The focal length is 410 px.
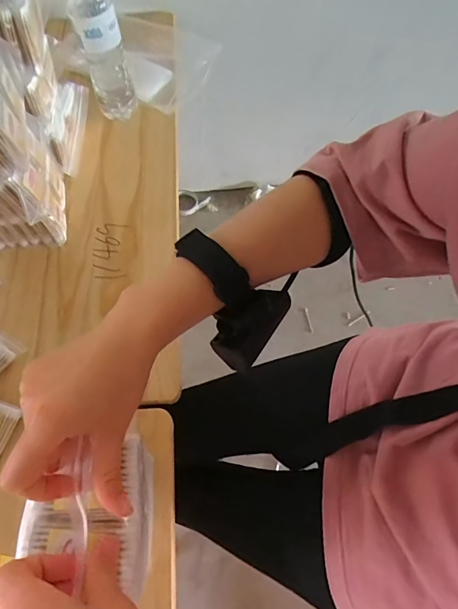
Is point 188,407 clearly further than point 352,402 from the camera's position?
Yes

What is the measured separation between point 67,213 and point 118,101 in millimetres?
241

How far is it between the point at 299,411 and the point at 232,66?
0.793 metres

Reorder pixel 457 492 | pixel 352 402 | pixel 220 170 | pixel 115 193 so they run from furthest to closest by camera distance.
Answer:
pixel 220 170 → pixel 115 193 → pixel 352 402 → pixel 457 492

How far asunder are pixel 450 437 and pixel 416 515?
77mm

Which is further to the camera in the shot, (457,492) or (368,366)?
(368,366)

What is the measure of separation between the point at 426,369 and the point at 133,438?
311 millimetres

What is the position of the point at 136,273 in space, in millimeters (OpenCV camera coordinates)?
(-133, -44, 579)

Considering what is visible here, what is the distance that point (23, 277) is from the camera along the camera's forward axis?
0.589 metres

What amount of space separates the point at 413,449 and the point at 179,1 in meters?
0.902

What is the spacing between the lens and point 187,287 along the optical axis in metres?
0.285

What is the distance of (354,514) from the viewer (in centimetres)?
41.9

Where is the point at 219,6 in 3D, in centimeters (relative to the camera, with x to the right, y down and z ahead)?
(-1.9, -53.3, 75.0)

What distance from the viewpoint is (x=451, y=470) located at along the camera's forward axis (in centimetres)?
35.2

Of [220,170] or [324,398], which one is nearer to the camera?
[324,398]

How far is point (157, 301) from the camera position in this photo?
28.4 cm

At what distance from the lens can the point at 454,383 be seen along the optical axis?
1.328 ft

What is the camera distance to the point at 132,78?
734mm

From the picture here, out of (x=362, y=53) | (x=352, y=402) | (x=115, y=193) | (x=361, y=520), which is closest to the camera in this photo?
(x=361, y=520)

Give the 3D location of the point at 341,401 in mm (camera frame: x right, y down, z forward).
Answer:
(125, 109, 463)

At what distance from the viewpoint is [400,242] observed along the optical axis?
0.322 m

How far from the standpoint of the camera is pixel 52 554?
24.7cm

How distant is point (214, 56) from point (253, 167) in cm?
54.8
